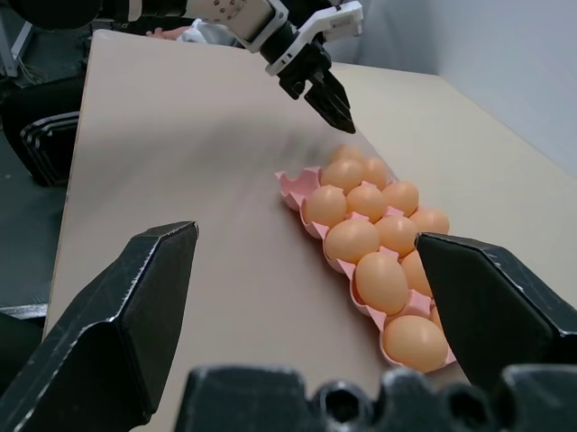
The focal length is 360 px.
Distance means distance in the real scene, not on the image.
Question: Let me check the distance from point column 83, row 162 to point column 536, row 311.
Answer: 39.6 cm.

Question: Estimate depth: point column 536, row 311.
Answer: 6.1 cm.

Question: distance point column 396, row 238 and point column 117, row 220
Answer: 24.6 cm.

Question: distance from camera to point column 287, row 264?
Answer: 32.1 cm.

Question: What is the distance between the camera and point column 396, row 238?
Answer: 31.5 cm.

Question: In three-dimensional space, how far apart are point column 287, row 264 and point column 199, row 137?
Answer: 21.6 cm.

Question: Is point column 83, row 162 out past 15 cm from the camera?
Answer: Yep.

